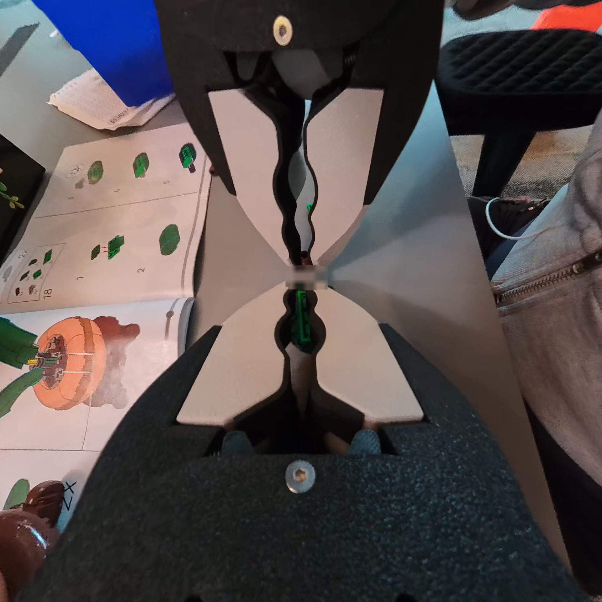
(1) Order the blue box @ column 107, row 42 and the black chair @ column 521, row 71 by distance to the camera: which is closest?
Solution: The blue box.
(2) Work out how far the surface at column 377, row 293 is from the camera's viewpoint.
Solution: About 15.6cm.
(3) Tell which is farther away: the surface at column 431, row 414 or the open instruction booklet @ column 114, row 228.
Solution: The open instruction booklet @ column 114, row 228.
(4) Depth reading at the surface at column 119, row 300?
Solution: About 18.2cm.
(5) What's the as-the-crow-flies distance from the black chair @ column 521, row 71 to the open instruction booklet @ column 114, row 228?
Solution: About 42.1cm.
(6) Using depth, how far is the blue box @ column 107, row 42 from the surface at column 431, row 414?
Solution: About 35.8cm.
(7) Work out how far the surface at column 119, row 300 is from the surface at column 269, row 371.
Solution: About 16.2cm.
(8) does the surface at column 269, row 371 sit further than 6cm away from the lens
Yes or no?
Solution: Yes.
